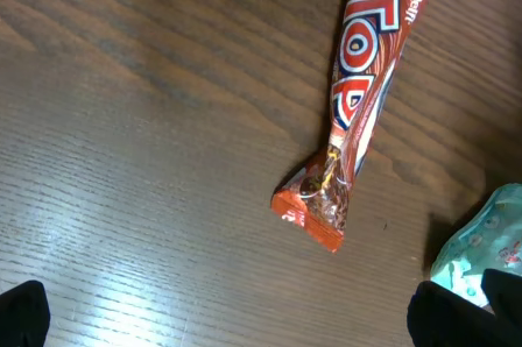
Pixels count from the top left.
How much does the wrist need to advance for the fingertips to be even with the teal packet? 14 centimeters
